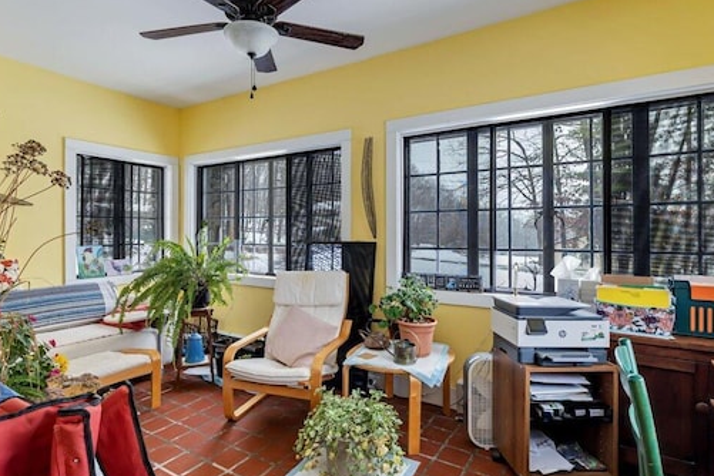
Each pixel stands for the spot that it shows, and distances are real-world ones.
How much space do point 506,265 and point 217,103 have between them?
3.41m

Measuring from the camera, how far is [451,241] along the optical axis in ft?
10.3

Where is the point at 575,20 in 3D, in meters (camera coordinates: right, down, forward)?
(1.40, -1.40, 2.57)

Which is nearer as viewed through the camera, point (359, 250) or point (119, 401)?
point (119, 401)

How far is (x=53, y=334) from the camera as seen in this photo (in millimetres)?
3022

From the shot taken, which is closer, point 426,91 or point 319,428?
point 319,428

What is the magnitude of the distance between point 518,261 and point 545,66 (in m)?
1.35

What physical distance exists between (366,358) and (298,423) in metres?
0.67

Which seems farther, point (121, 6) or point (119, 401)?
point (121, 6)

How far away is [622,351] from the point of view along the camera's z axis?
134cm

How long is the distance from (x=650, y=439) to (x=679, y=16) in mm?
2412

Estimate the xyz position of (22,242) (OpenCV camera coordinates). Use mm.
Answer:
(-2898, 40, 3227)

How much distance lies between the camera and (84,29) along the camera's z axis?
271 centimetres

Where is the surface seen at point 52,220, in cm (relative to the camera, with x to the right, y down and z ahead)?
(-279, -17, 341)

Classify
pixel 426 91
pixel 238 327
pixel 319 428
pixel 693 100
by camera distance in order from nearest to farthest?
pixel 319 428, pixel 693 100, pixel 426 91, pixel 238 327

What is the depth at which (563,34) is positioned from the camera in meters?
2.60

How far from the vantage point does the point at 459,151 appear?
3095mm

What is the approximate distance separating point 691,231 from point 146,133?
4778 millimetres

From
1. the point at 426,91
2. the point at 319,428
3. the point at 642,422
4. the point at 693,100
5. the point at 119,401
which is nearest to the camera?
the point at 119,401

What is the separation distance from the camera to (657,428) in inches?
81.1

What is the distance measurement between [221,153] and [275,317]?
2.05 m

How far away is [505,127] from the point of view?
9.61 ft

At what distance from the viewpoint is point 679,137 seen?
8.00 feet
